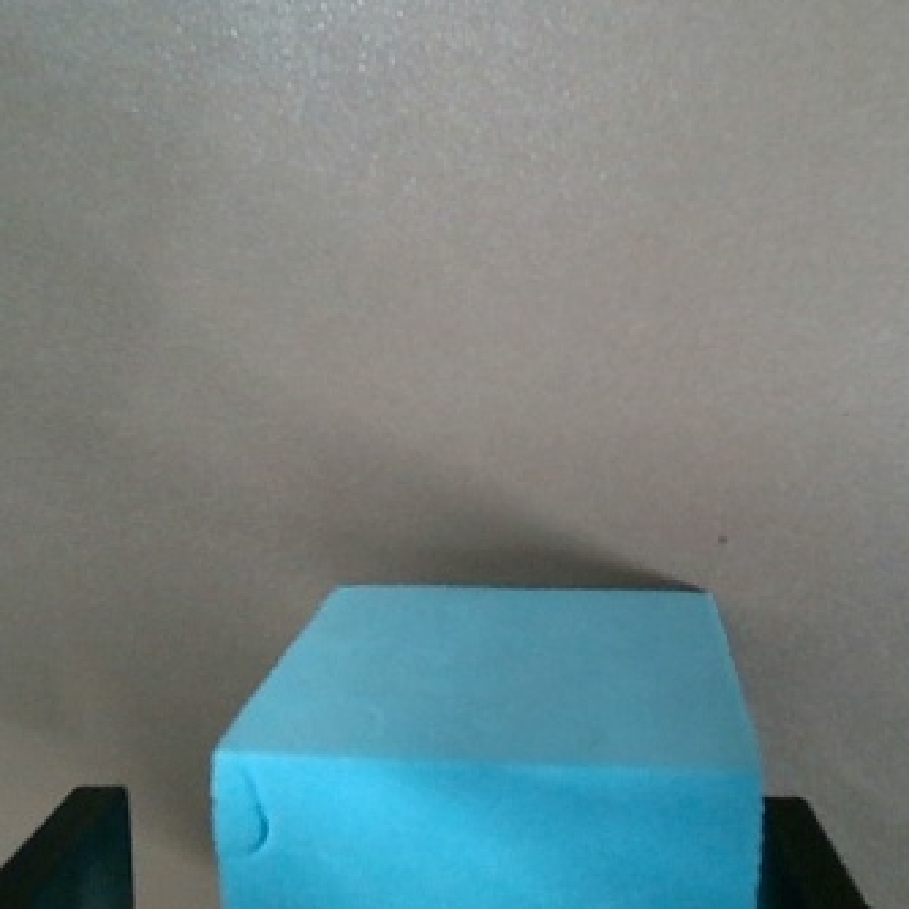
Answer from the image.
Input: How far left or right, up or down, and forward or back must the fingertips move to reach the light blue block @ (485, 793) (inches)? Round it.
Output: Right: 0 in, then up: 1 in, then back: 2 in
